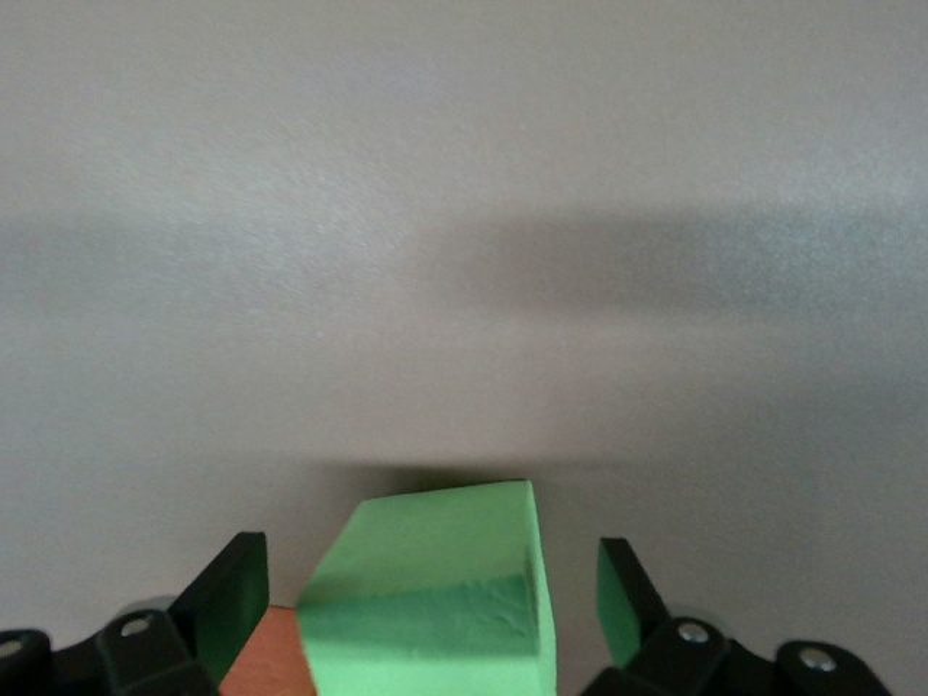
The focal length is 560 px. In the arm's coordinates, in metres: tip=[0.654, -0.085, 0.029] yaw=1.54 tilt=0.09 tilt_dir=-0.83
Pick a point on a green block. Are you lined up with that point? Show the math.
Green block: at (437, 595)
Going straight down, the gripper lands at: (433, 566)
Offset right in the picture ~ 0.005 m
Offset up in the picture ~ 0.007 m, after correcting for the viewing angle (in raw pixels, the point is below the landing spot)
Picture right, in the arm's axes = (cos(yaw), sin(yaw)) = (cos(1.54), sin(1.54)) = (0.031, 1.000)
Picture up, in the arm's axes = (-sin(yaw), cos(yaw)) = (-1.000, 0.031)
Move = offset right * picture right + offset up * picture up = 0.005 * (0.031, 1.000) + 0.007 * (-1.000, 0.031) = (-0.007, 0.005) m
New position = tip + move = (0.654, -0.085) + (-0.007, 0.005) = (0.647, -0.080) m
Length of the move = sqrt((-0.007)**2 + 0.005**2) = 0.009 m
Lined up (within 0.02 m)? 0.009 < 0.02, so yes
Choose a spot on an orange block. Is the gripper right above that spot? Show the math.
Orange block: at (263, 660)
Going straight down, the gripper lands at: (433, 566)
Offset right in the picture ~ -0.058 m
Offset up in the picture ~ -0.040 m
Picture right, in the arm's axes = (cos(yaw), sin(yaw)) = (cos(1.54), sin(1.54)) = (0.031, 1.000)
Picture up, in the arm's axes = (-sin(yaw), cos(yaw)) = (-1.000, 0.031)
Move = offset right * picture right + offset up * picture up = -0.058 * (0.031, 1.000) + (-0.040) * (-1.000, 0.031) = (0.038, -0.059) m
New position = tip + move = (0.654, -0.085) + (0.038, -0.059) = (0.692, -0.144) m
Length of the move = sqrt(0.038**2 + (-0.059)**2) = 0.070 m
Lined up (within 0.02 m)? 0.070 >= 0.02, so no
